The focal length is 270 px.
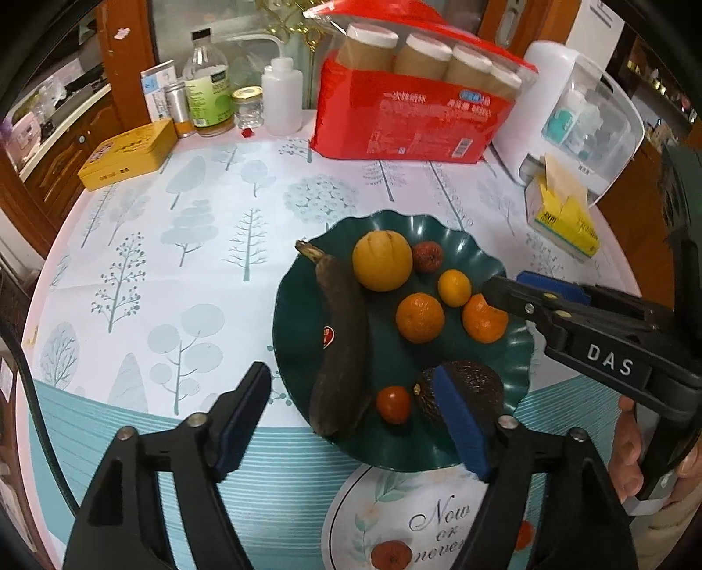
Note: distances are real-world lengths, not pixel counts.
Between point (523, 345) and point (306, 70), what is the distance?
538 mm

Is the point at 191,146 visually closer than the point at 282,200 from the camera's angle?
No

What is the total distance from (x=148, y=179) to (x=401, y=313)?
1.336ft

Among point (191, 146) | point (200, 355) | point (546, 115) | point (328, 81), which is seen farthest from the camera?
point (191, 146)

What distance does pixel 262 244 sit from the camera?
0.27 metres

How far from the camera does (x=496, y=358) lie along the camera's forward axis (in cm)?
22.8

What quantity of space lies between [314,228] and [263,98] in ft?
0.80

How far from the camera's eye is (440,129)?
30.1 centimetres

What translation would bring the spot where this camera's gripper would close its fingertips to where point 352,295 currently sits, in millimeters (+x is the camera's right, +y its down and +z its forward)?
(3, -36, 85)

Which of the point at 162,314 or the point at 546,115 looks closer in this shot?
the point at 162,314

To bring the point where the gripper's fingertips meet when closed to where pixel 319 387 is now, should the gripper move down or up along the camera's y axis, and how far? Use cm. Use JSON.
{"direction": "down", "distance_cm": 2.7}

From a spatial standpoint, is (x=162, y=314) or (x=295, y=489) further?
(x=162, y=314)

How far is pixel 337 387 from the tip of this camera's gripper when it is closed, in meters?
0.05

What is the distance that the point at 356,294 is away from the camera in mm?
216

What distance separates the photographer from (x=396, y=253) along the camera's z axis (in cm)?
21.4

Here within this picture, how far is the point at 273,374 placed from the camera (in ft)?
0.69

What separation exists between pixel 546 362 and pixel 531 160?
0.32 m

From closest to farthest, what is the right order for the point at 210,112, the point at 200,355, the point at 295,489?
the point at 295,489
the point at 200,355
the point at 210,112

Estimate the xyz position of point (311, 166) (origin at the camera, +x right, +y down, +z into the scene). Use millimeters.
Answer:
(-51, -175, 330)

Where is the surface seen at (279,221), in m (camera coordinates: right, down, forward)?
(-0.077, -0.083, 0.281)

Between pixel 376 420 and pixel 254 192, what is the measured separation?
28.3 centimetres

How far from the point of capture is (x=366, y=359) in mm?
199

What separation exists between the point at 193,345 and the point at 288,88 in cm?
35.7

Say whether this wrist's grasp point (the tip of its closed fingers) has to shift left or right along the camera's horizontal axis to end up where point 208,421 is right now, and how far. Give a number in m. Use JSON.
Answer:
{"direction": "left", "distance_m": 0.045}

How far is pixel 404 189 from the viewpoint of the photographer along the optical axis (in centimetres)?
33.0

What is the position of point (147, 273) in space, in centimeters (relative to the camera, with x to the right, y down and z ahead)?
(-22.1, -2.6, 23.4)

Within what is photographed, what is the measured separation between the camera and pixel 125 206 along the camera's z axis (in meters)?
0.27
